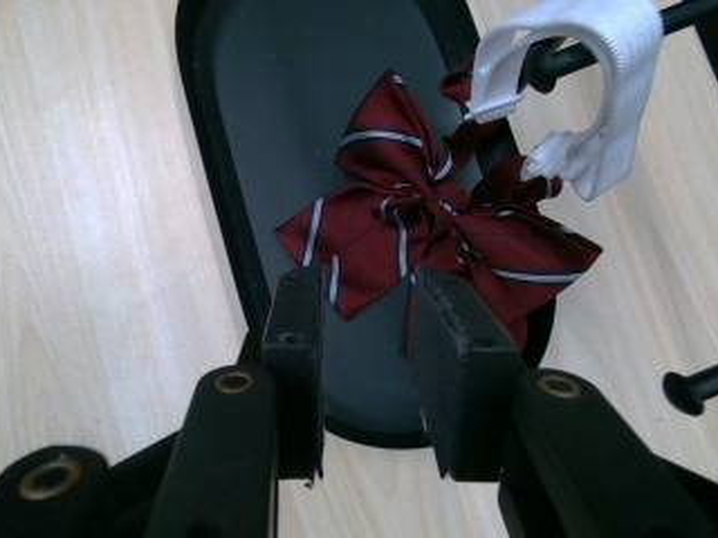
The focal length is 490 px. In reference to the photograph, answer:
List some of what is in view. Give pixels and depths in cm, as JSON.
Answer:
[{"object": "black rack bar", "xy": [564, 59], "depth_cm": 9.7}]

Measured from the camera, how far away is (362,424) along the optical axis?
26.4cm

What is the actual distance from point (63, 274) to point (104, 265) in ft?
0.077

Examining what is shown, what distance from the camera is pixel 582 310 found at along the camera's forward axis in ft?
0.917

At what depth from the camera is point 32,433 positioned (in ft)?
0.830

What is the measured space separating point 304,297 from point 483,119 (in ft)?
0.279

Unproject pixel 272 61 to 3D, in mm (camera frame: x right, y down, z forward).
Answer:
(-50, -120, 279)

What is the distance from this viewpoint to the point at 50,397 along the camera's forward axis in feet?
0.839

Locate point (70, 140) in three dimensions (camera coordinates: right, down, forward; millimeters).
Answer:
(-168, -76, 271)

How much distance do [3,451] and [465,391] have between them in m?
0.287

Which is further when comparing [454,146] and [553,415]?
[454,146]

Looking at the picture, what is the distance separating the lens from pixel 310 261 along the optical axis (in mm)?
261

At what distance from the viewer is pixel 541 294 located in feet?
0.749

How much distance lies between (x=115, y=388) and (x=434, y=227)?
193 mm

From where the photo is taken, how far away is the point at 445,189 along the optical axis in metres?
0.228

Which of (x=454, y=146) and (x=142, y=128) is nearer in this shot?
(x=454, y=146)

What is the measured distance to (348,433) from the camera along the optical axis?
260 mm

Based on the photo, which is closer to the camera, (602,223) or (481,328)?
(481,328)
